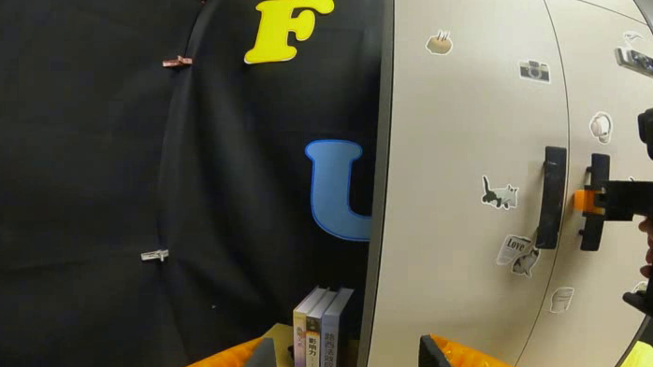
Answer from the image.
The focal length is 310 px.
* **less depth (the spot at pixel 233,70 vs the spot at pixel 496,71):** the spot at pixel 496,71
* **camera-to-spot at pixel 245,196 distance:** 83.8 cm
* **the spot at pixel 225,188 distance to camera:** 84.3 cm
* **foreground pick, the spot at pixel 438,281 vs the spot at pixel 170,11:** the spot at pixel 438,281
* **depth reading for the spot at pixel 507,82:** 32.1 cm
